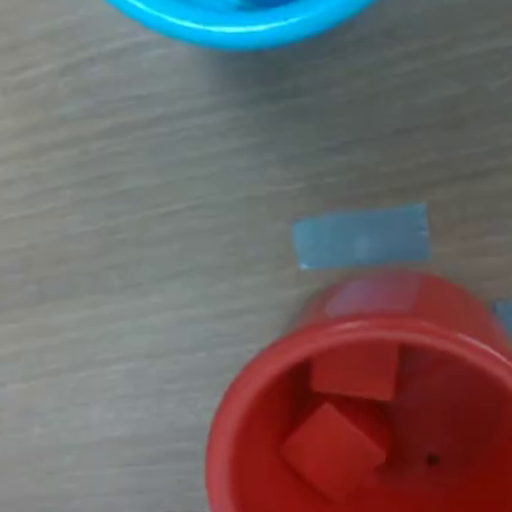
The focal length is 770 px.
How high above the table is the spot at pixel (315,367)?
1.7 centimetres

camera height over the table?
24.7 centimetres

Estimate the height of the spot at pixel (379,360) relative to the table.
1.8 centimetres

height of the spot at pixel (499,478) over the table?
2.3 centimetres

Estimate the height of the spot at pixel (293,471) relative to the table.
2.6 centimetres

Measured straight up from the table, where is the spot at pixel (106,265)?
0.0 centimetres

